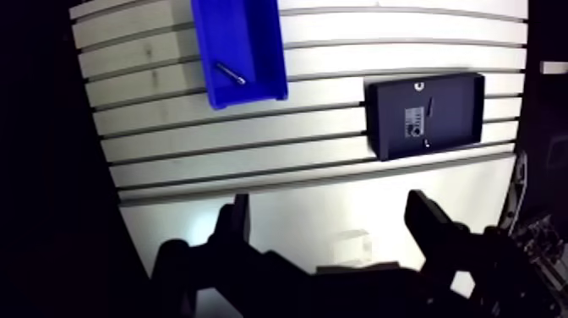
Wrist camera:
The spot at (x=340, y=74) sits 0.478 meters from the camera.
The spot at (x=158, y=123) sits 0.486 meters from the camera.
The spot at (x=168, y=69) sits 0.451 meters from the camera.
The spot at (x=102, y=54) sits 0.432 meters from the camera.
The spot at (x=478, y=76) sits 0.456 meters from the camera.
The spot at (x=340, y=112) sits 0.498 meters from the camera.
